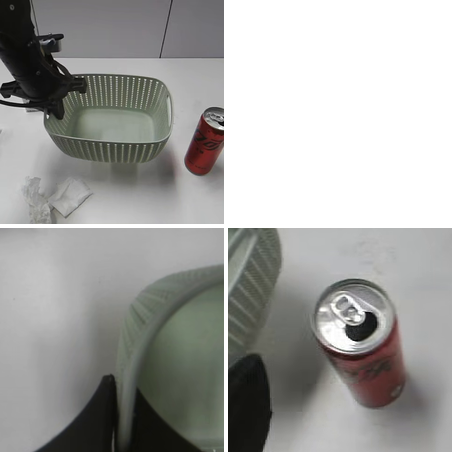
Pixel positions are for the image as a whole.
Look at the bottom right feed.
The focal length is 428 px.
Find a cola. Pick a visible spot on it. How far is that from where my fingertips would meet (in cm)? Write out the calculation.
Where the fingertips would meet: at (384, 387), depth: about 12.1 cm
Cola: at (362, 342), depth: about 26.4 cm
Forward = object depth - fingertip depth = 26.4 - 12.1 = 14.3 cm
Right of the fingertips: about -1.5 cm
Down from the fingertips: about 0.2 cm
Straight-line distance = sqrt(forward^2 + right^2 + down^2) = sqrt(14.3^2 + (-1.5)^2 + 0.2^2) = 14.4 cm
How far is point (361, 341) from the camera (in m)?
0.264
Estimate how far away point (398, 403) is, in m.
0.383
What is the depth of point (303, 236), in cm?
47.6
